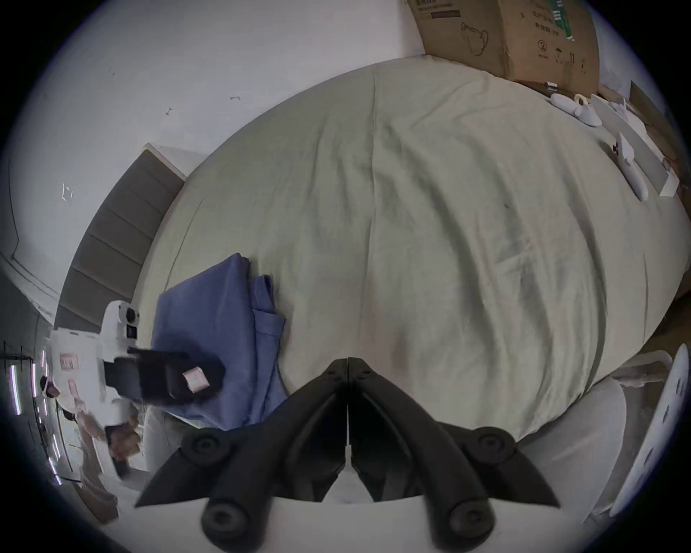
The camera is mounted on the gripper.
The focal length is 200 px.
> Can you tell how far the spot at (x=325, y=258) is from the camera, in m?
0.196 m
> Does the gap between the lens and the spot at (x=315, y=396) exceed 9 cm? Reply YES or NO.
NO
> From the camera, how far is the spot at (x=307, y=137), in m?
0.343 m
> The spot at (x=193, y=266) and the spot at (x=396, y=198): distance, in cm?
36.7 cm
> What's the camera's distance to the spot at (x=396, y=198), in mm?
193 mm
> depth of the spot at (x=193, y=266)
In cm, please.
31.8 cm
